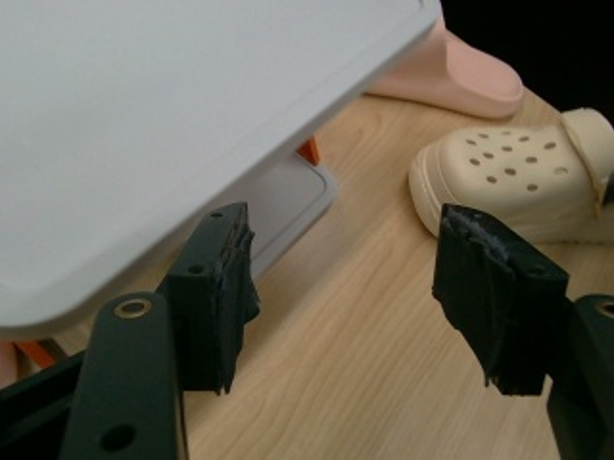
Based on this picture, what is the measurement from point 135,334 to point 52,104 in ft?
0.33

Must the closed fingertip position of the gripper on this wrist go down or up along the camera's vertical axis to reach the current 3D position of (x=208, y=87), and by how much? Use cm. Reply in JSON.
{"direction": "up", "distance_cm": 5.3}

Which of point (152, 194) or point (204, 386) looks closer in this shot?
point (204, 386)

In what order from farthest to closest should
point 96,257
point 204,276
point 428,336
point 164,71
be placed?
point 428,336 → point 164,71 → point 96,257 → point 204,276

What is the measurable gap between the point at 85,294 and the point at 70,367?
0.122 ft

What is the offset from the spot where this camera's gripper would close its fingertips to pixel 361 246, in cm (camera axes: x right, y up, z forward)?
(3.5, -1.1, 22.7)

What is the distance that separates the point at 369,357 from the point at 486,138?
0.20m

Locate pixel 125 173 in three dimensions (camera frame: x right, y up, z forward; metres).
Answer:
(-0.054, 0.017, 0.124)

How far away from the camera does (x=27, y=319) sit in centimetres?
9.6

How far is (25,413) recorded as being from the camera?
64 millimetres

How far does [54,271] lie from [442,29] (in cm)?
39.3

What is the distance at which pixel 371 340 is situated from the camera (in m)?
0.30

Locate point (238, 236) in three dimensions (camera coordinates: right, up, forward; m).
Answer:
(-0.015, -0.001, 0.092)

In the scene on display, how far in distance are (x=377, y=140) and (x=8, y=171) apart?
335mm

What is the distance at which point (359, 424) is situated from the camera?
0.27 meters

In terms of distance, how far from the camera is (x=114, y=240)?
112 millimetres

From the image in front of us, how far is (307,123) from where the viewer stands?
0.15m

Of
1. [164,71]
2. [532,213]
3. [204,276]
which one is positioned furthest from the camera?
[532,213]

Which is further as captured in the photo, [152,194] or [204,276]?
[152,194]

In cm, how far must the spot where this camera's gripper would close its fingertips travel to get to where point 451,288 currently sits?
3.1

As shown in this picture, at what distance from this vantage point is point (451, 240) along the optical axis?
9.7 centimetres

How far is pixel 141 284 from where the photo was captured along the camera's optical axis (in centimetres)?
23.5

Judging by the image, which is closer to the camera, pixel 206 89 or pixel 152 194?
pixel 152 194

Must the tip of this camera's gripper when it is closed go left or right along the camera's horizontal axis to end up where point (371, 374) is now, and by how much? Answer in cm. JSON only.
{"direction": "right", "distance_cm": 3.6}

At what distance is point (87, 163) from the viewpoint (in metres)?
0.12

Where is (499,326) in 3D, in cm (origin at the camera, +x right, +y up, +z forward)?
(3.6, -1.8, 7.7)
